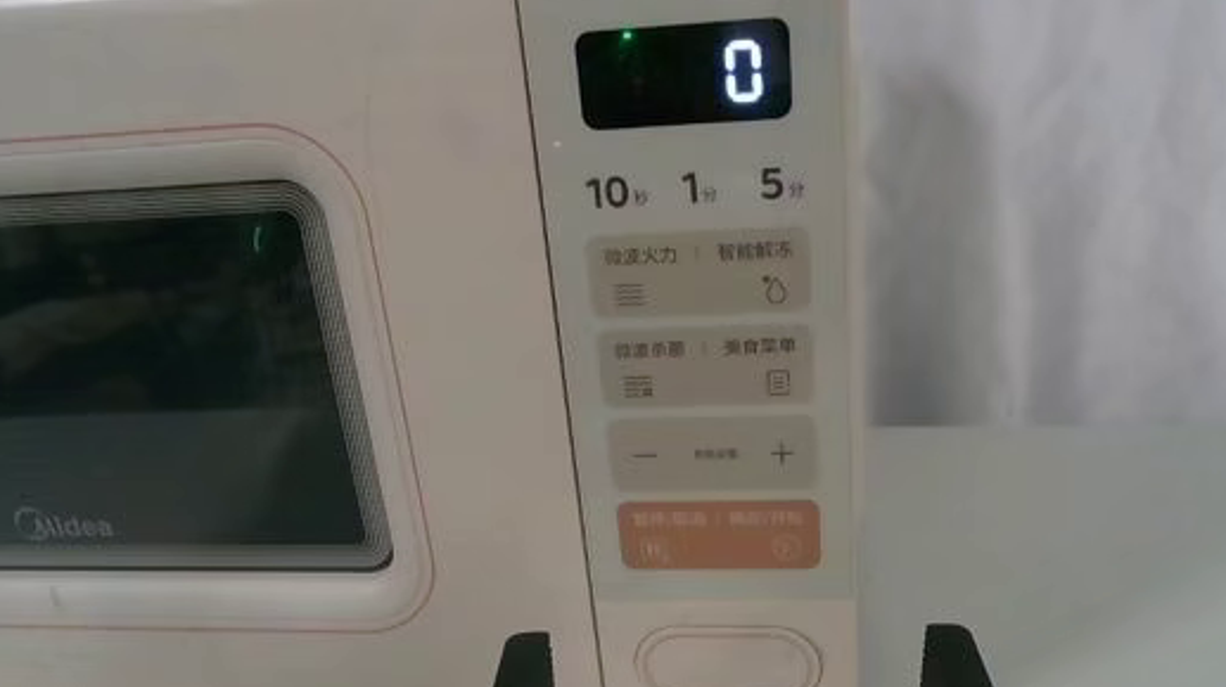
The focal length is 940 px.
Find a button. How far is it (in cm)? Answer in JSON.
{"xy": [731, 664], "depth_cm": 28.8}
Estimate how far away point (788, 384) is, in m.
0.254
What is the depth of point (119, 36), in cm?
24.0
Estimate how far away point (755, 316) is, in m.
0.248
